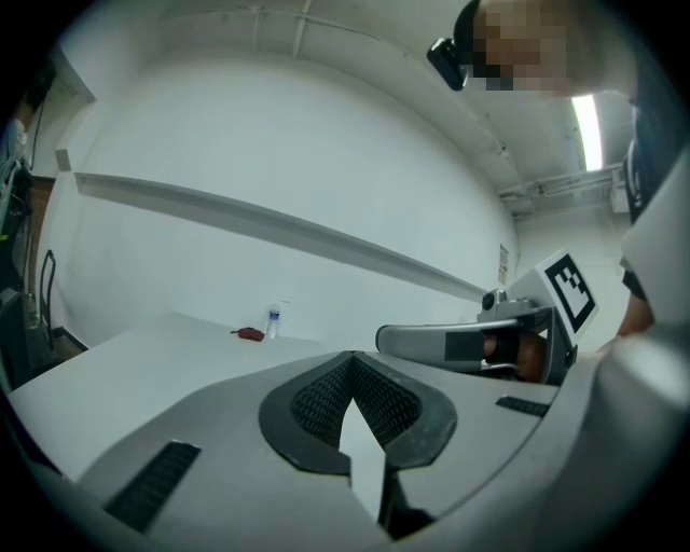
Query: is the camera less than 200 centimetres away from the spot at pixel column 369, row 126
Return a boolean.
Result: true
